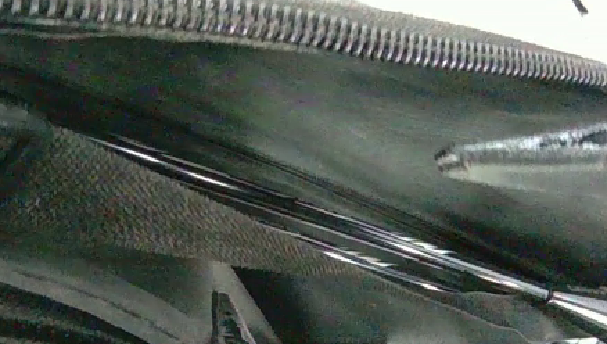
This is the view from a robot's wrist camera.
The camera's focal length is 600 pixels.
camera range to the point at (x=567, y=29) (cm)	35.3
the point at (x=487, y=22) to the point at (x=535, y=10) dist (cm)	3.3
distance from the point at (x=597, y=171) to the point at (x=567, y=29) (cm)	26.0
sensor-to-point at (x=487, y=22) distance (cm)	33.1
